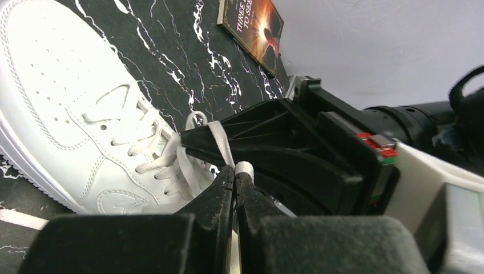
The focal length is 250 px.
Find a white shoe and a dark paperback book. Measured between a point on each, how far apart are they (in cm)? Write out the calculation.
White shoe: pixel (77, 113), depth: about 16.3 cm
Dark paperback book: pixel (251, 21), depth: about 47.8 cm
Gap in the image plane: about 25.1 cm
Depth gap = 47.8 - 16.3 = 31.5 cm
Total distance = sqrt(gap in the image plane^2 + depth gap^2) = sqrt(25.1^2 + 31.5^2) = 40.3 cm
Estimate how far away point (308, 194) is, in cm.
13.6
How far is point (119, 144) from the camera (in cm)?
17.5
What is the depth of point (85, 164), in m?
0.172
